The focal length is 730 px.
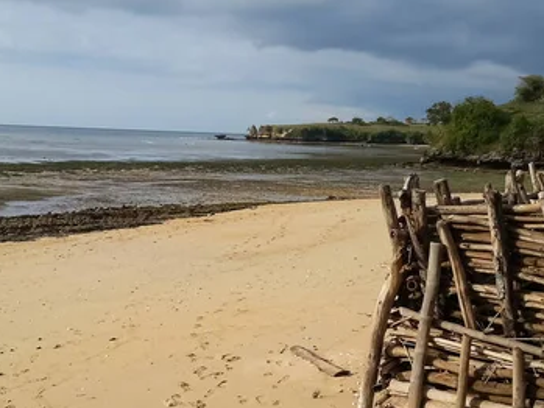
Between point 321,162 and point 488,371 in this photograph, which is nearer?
point 488,371

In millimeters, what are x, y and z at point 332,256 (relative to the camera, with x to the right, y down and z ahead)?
(1119, 964, 13430)

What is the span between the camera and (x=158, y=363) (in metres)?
8.10

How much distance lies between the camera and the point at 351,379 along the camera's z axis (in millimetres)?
7145

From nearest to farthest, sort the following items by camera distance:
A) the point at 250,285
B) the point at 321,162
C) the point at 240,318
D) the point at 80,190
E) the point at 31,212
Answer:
the point at 240,318
the point at 250,285
the point at 31,212
the point at 80,190
the point at 321,162

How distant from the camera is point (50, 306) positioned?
11.1m

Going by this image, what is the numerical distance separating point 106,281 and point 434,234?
8236 millimetres

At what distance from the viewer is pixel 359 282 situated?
11.0 m

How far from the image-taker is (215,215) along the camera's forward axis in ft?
74.3

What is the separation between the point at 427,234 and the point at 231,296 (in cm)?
559

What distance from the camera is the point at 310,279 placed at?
11503 mm

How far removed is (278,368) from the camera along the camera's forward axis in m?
7.63

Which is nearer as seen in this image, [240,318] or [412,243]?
[412,243]

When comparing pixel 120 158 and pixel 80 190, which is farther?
pixel 120 158

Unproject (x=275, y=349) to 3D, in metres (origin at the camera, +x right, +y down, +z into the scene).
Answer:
(0.04, 1.65, 8.21)

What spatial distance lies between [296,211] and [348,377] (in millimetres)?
15130

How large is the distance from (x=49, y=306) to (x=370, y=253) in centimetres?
570

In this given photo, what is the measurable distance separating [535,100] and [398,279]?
60263 mm

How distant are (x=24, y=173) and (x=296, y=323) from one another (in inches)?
1259

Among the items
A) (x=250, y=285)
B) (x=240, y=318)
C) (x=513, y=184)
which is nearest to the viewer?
(x=513, y=184)

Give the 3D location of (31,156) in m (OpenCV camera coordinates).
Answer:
(-18.07, -3.55, 55.75)

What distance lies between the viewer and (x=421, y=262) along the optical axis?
5802mm

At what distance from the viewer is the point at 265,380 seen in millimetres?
7324
